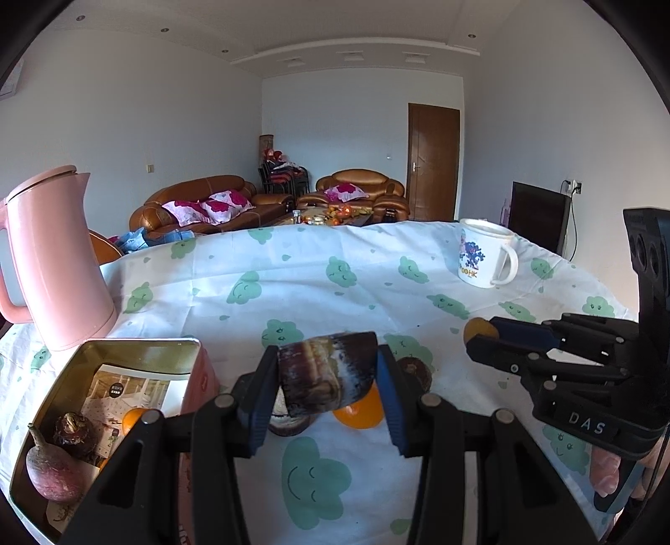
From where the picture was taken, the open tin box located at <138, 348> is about 18.2 centimetres away.
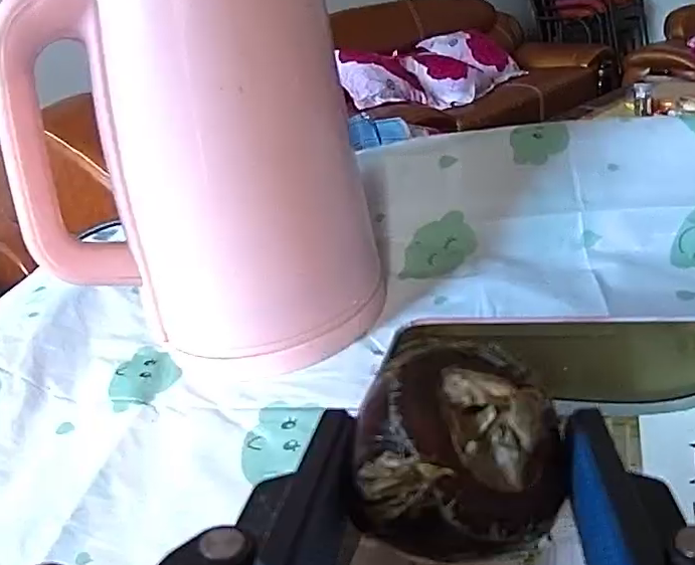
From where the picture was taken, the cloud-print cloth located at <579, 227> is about 37.9 centimetres away.
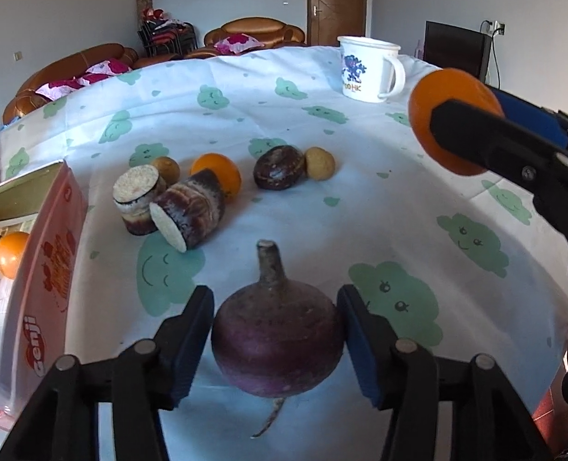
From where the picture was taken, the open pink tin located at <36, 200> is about 18.5 centimetres away.
